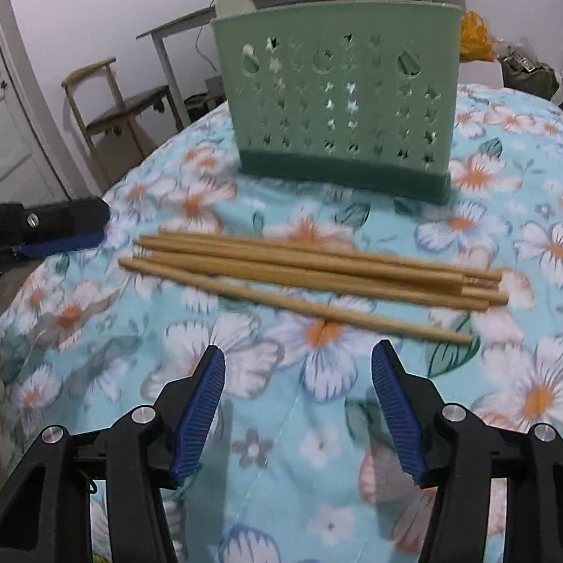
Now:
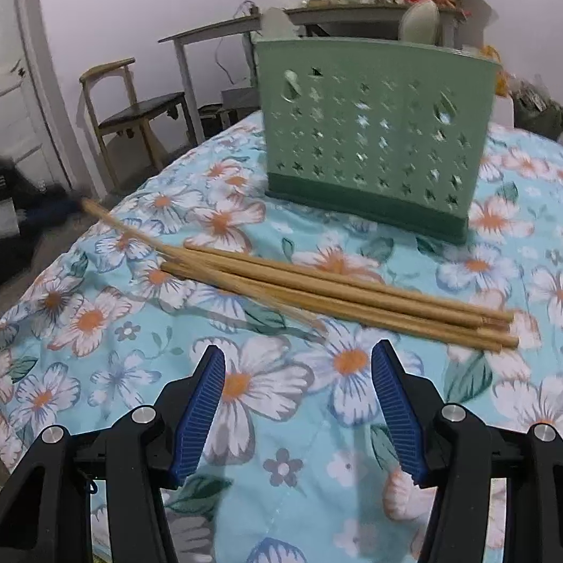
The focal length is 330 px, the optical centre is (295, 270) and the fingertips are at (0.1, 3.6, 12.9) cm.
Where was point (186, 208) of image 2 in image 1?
[160, 195]
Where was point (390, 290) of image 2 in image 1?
[364, 255]
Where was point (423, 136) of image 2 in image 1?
[390, 94]
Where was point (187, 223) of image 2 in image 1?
[162, 209]
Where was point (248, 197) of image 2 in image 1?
[220, 177]
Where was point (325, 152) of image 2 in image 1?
[292, 122]
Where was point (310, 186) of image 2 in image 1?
[282, 160]
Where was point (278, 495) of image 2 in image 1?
[249, 478]
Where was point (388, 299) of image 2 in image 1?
[364, 266]
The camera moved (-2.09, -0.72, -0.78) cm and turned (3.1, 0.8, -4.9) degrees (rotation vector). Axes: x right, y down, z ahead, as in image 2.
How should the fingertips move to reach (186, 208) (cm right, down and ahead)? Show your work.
In image 1: (160, 195)
Lens distortion: too large to triangulate
Estimated depth ≈ 28.3 cm
Right of the camera ≈ -9.8 cm
Down from the camera ≈ -5.6 cm
From the fingertips = (right, down, depth) - fingertips = (-9.8, -5.6, 28.3) - (0.1, 3.6, 12.9) = (-9.9, -9.2, 15.4) cm
If I closed now, would that point be between the fingertips? no
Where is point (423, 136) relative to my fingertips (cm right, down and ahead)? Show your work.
In image 1: (390, 94)
Lens distortion: too large to triangulate
Estimated depth ≈ 20.2 cm
Right of the camera ≈ 8.9 cm
Down from the camera ≈ -9.2 cm
From the fingertips = (right, down, depth) - fingertips = (8.9, -9.2, 20.2) - (0.1, 3.6, 12.9) = (8.8, -12.8, 7.3) cm
If I closed now, would that point be between the fingertips? no
